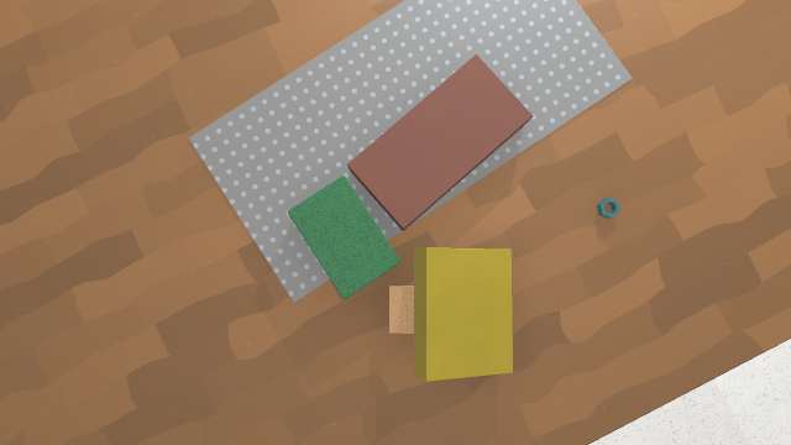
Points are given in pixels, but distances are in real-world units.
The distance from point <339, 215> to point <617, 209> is 29.5 cm.
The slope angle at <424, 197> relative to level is 0°.
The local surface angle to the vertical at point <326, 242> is 90°.
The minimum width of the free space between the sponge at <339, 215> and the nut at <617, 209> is 22.1 cm.
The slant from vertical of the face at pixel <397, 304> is 90°.
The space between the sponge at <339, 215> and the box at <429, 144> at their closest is 0.9 cm.
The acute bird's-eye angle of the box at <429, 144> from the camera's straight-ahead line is 48°.
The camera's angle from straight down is 5°.
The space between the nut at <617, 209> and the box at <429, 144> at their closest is 11.7 cm.
